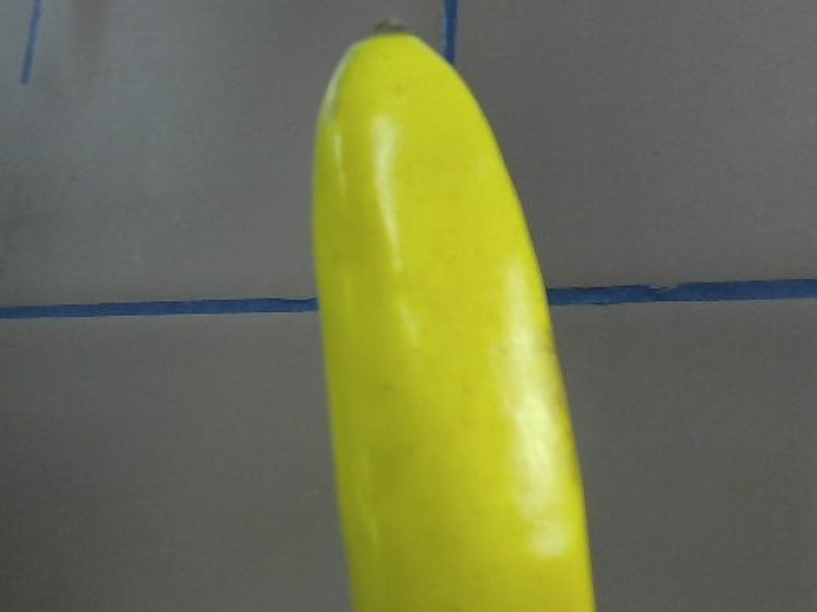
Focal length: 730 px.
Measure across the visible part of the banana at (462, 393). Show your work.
Physical span: about 3.9 cm
Edge pixels: (329, 409), (562, 382)
Span in the image = sqrt((562 - 329)^2 + (409 - 382)^2) = 235 px
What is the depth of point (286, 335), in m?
0.477
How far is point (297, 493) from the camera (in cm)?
45.8
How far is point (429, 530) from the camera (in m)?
0.110
